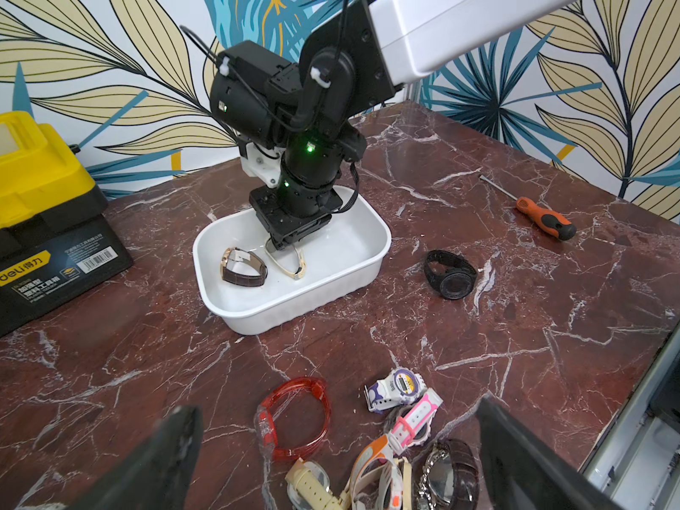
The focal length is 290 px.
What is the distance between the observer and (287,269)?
0.426 meters

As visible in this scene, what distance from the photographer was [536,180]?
0.574m

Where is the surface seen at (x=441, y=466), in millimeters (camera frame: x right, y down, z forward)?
(97, 188, 272)

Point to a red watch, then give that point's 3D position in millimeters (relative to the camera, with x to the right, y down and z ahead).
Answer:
[297, 415], at (-45, 158, 302)

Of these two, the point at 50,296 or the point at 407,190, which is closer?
the point at 50,296

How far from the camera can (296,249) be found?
0.444 metres

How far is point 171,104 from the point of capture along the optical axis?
1.784 ft

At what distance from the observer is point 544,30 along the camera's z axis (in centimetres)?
56.7

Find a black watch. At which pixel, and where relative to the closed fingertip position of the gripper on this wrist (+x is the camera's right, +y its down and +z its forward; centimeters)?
(449,276), offset (14.2, -2.4, 27.4)

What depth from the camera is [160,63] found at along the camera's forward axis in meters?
0.502

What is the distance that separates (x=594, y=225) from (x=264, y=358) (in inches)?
22.32

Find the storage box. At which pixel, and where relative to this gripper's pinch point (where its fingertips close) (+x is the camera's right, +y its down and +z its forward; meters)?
(292, 305), offset (-0.057, 0.007, 0.253)

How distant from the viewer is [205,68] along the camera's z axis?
0.545 m

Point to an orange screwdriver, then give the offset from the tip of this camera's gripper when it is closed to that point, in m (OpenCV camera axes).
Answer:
(545, 218), offset (0.334, -0.105, 0.369)

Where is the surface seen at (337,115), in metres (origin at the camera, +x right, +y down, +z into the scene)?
(-0.002, -0.098, 0.214)

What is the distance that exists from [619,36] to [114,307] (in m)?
0.896

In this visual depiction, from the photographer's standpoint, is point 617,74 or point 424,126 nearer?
point 617,74

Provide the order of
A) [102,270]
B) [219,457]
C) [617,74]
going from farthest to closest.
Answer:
[617,74], [102,270], [219,457]

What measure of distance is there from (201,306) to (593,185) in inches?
30.85

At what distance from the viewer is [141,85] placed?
50.3cm

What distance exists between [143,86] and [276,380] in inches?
20.89
